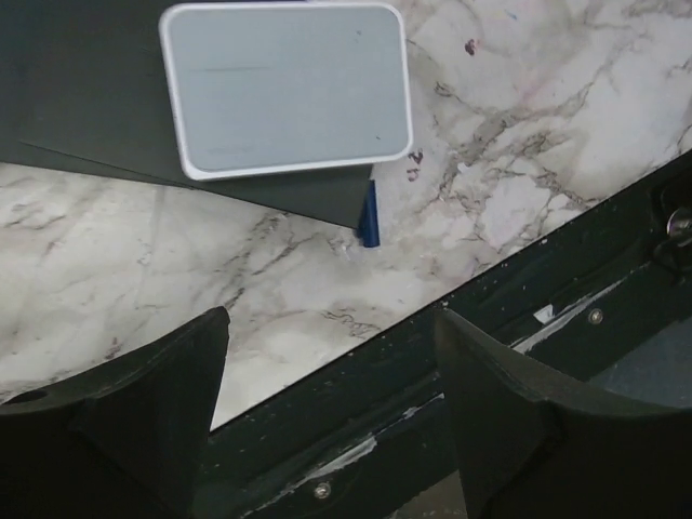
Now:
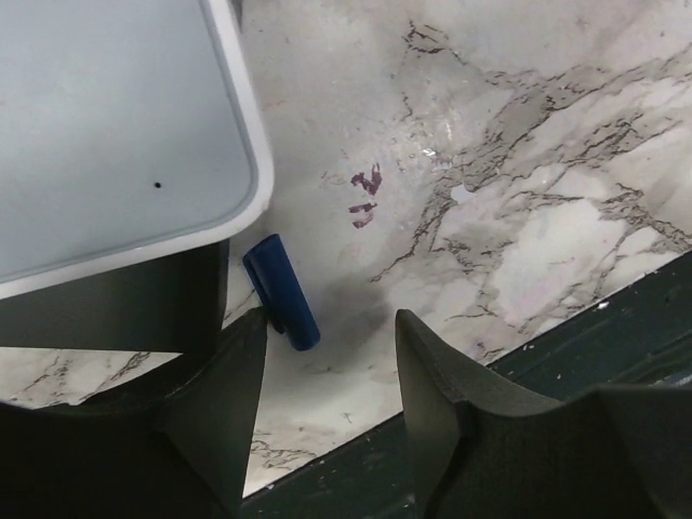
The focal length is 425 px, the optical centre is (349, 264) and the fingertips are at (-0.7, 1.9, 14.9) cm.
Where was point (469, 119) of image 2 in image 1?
[465, 129]
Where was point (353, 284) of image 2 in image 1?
[406, 213]
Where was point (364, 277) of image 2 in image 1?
[413, 210]
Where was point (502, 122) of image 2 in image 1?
[481, 131]
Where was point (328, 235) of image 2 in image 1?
[395, 184]
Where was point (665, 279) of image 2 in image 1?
[577, 227]
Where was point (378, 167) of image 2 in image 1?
[422, 150]
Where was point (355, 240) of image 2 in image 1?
[409, 188]
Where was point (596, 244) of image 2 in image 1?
[535, 202]
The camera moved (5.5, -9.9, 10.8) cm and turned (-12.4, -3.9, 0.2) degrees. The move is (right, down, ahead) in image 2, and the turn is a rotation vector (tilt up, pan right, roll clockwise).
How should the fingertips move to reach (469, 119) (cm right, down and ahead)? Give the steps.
In image 1: (465, 129)
Lens distortion: small
Without the rotation = (465, 129) rotated by (12.4, 3.9, -0.2) degrees = (510, 13)
Disparity in y = 13 - 119 = -106 px
Pixels from centre = 13 - 264 = -251 px
Depth = (focal length · move down - pixels from centre · move ahead) / disparity = (425 · (-9.9) - (-251) · 10.8) / (-106) = (-4207.5 - (-2710.8)) / (-106) = -1496.7 / (-106) = 14.1 cm
Right of the camera = (x - centre x) · depth / focal length = (469 - 349) · 14.1 / 425 = 4.0 cm
Down from the camera = (y - centre y) · depth / focal length = (119 - 264) · 14.1 / 425 = -4.8 cm
Offset = (right, down, depth) - fingertips = (4.0, -4.8, 14.1) - (-0.7, 1.9, 14.9) = (4.7, -6.7, -0.8) cm
If I closed now, would that point be between the fingertips? no
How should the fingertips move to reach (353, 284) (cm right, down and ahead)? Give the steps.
In image 1: (406, 213)
Lens distortion: small
Without the rotation = (406, 213) rotated by (12.4, 3.9, -0.2) degrees = (439, 114)
Disparity in y = 114 - 284 = -170 px
Pixels from centre = 114 - 264 = -150 px
Depth = (focal length · move down - pixels from centre · move ahead) / disparity = (425 · (-9.9) - (-150) · 10.8) / (-170) = (-4207.5 - (-1620)) / (-170) = -2587.5 / (-170) = 15.2 cm
Right of the camera = (x - centre x) · depth / focal length = (353 - 349) · 15.2 / 425 = 0.1 cm
Down from the camera = (y - centre y) · depth / focal length = (284 - 264) · 15.2 / 425 = 0.7 cm
Offset = (right, down, depth) - fingertips = (0.1, 0.7, 15.2) - (-0.7, 1.9, 14.9) = (0.8, -1.2, 0.3) cm
If I closed now, would that point be between the fingertips? maybe
